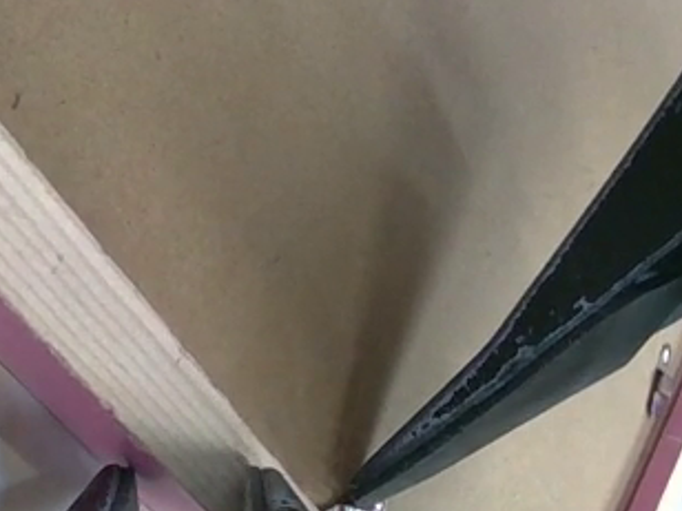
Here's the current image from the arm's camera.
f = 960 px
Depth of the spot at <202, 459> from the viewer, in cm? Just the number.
14.0

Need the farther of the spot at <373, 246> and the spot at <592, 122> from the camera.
spot at <592, 122>

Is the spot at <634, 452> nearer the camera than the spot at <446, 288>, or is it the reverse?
spot at <446, 288>

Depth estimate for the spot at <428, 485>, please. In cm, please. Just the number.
21.0

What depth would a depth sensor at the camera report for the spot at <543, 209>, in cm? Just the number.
23.6

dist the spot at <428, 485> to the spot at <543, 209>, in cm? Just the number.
7.1

